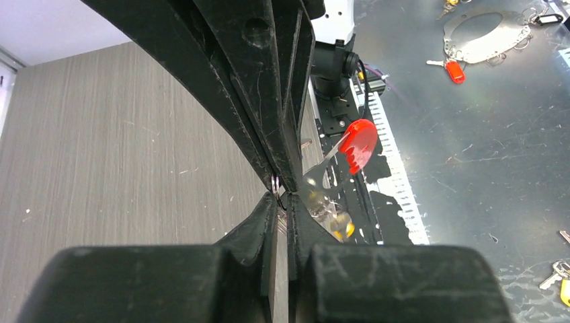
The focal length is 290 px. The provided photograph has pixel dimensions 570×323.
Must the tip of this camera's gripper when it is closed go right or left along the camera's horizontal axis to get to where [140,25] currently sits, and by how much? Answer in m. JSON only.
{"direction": "left", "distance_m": 0.038}

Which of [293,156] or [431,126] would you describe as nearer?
[293,156]

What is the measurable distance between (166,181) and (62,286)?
0.56m

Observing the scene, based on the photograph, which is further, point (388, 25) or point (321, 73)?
point (388, 25)

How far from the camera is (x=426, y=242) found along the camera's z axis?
446mm

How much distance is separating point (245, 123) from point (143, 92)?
627 mm

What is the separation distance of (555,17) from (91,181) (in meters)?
0.96

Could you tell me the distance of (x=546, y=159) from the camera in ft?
1.52

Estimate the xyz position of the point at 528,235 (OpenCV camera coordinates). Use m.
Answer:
(0.364, 0.107, 0.428)

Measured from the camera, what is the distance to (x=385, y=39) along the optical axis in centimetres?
60.0

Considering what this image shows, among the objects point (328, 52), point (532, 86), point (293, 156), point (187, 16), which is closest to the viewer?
point (187, 16)

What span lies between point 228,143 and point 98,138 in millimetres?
294

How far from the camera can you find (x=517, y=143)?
1.575 ft

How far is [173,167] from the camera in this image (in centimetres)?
56.3

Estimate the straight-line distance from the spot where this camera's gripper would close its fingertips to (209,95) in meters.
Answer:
0.07

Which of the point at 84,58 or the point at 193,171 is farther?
the point at 84,58

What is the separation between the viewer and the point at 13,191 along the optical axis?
1.954 ft

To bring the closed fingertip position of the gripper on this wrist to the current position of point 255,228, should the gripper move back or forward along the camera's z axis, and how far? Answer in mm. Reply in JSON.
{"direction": "back", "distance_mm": 54}

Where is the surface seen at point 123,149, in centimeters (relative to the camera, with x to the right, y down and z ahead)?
(-33.2, -2.8, 59.5)

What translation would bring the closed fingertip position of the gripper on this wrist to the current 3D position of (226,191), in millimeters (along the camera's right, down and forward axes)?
(-104, 33, 378)

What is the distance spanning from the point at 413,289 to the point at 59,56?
0.96m

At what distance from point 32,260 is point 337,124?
61.9 cm

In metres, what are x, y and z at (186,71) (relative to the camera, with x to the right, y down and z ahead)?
(-0.032, -0.030, 0.095)

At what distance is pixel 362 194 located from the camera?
0.49 meters

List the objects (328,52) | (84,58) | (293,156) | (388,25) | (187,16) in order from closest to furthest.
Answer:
(187,16), (293,156), (328,52), (388,25), (84,58)

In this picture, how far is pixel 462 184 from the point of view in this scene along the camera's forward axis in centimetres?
46.9

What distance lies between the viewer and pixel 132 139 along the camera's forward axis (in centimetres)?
60.1
